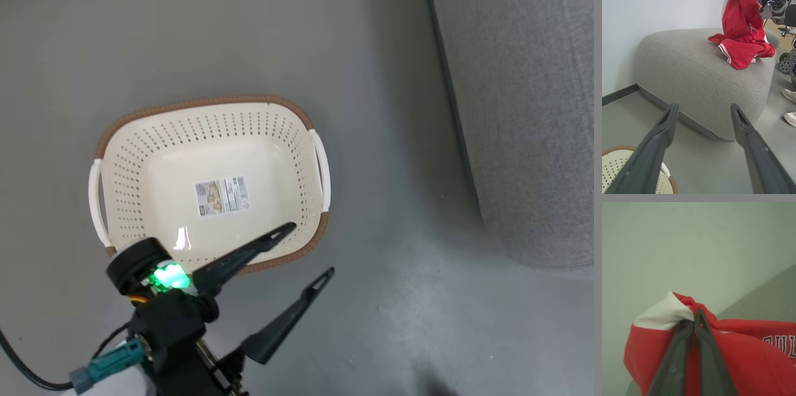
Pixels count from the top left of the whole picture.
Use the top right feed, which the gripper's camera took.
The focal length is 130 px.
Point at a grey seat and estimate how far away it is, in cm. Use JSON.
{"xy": [691, 67], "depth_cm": 44.7}
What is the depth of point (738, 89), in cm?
41.9
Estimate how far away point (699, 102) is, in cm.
47.5
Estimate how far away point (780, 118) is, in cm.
91.3
